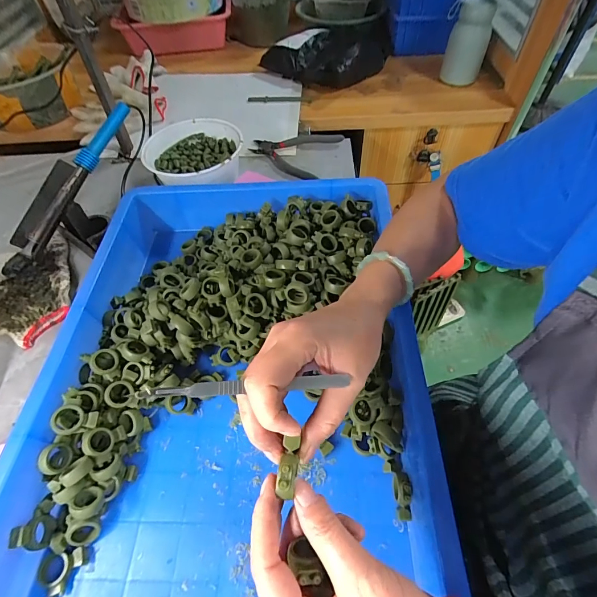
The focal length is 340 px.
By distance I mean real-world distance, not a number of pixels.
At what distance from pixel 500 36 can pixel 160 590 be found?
1079 millimetres

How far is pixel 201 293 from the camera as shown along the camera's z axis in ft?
1.29

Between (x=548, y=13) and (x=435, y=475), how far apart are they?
791mm

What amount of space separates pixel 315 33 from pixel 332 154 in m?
0.40

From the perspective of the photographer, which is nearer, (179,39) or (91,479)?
(91,479)

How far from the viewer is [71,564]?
0.999 ft

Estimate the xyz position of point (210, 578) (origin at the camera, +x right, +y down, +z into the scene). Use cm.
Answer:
(-7.7, 24.4, 30.0)

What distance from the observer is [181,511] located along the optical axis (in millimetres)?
329

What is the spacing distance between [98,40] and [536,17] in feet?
3.87

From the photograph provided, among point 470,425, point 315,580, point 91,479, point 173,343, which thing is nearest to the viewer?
point 315,580

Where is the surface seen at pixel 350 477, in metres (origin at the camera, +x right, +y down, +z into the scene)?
(0.051, 0.176, 0.338)

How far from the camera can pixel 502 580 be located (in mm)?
315

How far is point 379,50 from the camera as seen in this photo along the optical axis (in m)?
0.99

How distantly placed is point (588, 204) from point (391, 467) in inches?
10.46

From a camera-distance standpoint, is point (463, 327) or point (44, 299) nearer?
point (44, 299)

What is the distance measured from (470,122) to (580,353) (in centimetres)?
70.3

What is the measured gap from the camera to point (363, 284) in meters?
0.30

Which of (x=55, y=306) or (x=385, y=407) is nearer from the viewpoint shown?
(x=385, y=407)

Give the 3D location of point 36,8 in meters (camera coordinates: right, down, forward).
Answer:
(-0.784, -0.869, 1.030)

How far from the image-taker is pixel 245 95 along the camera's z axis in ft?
2.64

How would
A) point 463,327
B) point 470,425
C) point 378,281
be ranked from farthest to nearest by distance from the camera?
point 463,327 → point 470,425 → point 378,281

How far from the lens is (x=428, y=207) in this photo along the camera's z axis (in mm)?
368

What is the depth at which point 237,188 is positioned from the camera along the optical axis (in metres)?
0.50
